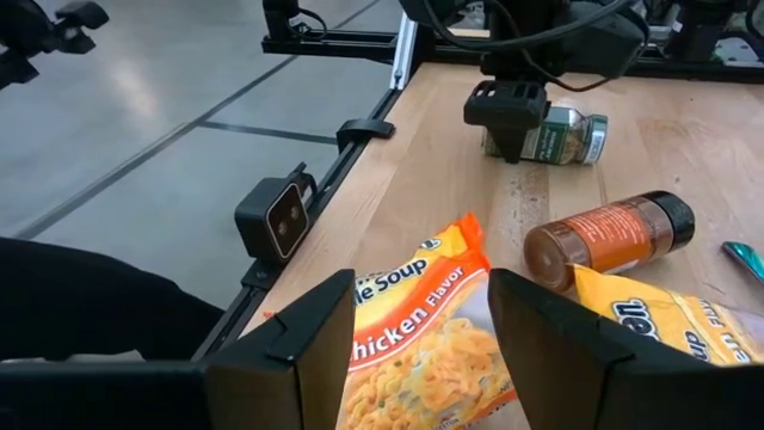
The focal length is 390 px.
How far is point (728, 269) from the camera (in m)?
0.26
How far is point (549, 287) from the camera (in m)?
0.25
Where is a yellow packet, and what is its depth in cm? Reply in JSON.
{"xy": [709, 330], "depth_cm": 17.7}
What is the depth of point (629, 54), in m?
0.28
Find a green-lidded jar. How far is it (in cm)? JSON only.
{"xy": [566, 142], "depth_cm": 34.8}
